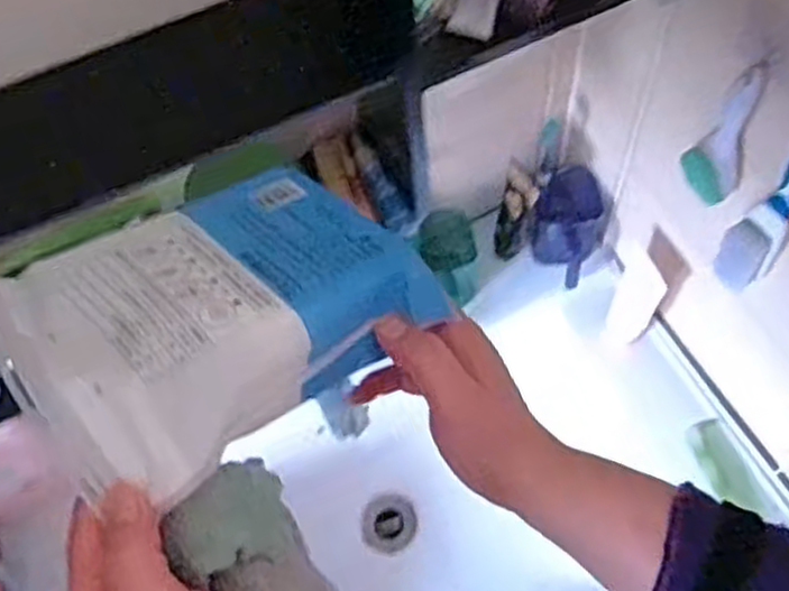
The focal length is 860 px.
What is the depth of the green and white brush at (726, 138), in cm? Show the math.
Edge pixels: (769, 63), (684, 178)
Physical size across the view ≈ 10.8 cm
Size in the image = √((769 − 684)² + (178 − 63)²) = 143 px
Distance = focal length × physical size ÷ size in the image = 860 × 10.8 ÷ 143 = 65.0 cm
